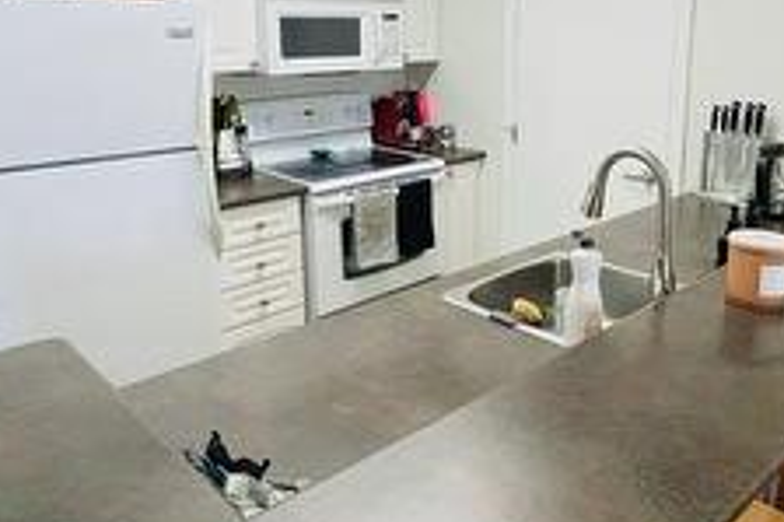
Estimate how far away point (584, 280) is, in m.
1.39
